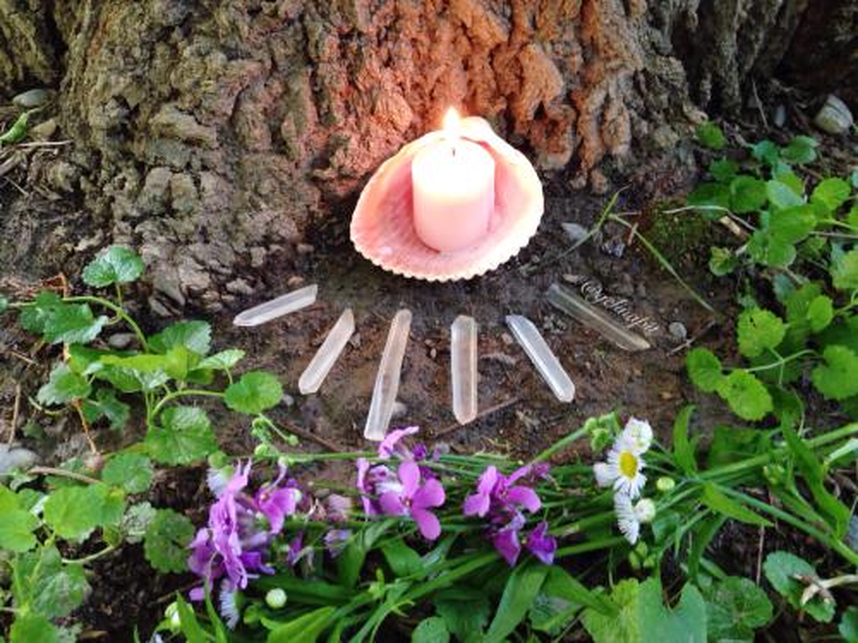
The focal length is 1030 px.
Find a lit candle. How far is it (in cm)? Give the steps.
Position in the image: (452, 191)
Opposite edges: (452, 251), (453, 110)
Size in pixels = sqrt((453 - 452)**2 + (251 - 110)**2) = 141 px
True size ~ 7.4 cm
Depth = focal length * true size / size in pixels = 1030 * 7.4 / 141 = 54.1 cm
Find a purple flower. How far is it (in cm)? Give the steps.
Position in the image: (416, 499)
Opposite edges: (398, 468), (436, 537)
Size in pixels = sqrt((436 - 398)**2 + (537 - 468)**2) = 79 px
True size ~ 3.1 cm
Depth = focal length * true size / size in pixels = 1030 * 3.1 / 79 = 40.4 cm
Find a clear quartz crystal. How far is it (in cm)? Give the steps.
Position in the image: (388, 378)
Opposite edges: (373, 439), (404, 311)
Size in pixels = sqrt((404 - 373)**2 + (439 - 311)**2) = 132 px
True size ~ 6.6 cm
Depth = focal length * true size / size in pixels = 1030 * 6.6 / 132 = 51.5 cm
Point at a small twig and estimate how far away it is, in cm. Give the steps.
Position in the image: (479, 415)
Opposite edges: (435, 434), (522, 398)
Size in pixels = sqrt((522 - 435)**2 + (434 - 398)**2) = 94 px
True size ~ 4.7 cm
Depth = focal length * true size / size in pixels = 1030 * 4.7 / 94 = 51.5 cm
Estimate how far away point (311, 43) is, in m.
0.523
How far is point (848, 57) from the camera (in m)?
0.608
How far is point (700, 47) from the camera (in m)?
0.591
